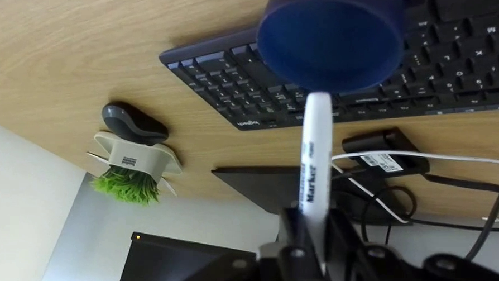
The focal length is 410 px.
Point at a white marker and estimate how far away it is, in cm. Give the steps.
Location: (316, 151)
Endpoints: (300, 179), (330, 180)
Size in pixels = √((330 − 300)² + (180 − 179)²) = 30 px
Actual size ≈ 1.2 cm
Distance from the camera = focal length × actual size ÷ size in pixels = 410 × 1.2 ÷ 30 = 16.4 cm
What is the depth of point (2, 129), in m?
0.915
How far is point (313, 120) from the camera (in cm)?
15.8
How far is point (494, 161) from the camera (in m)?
0.430
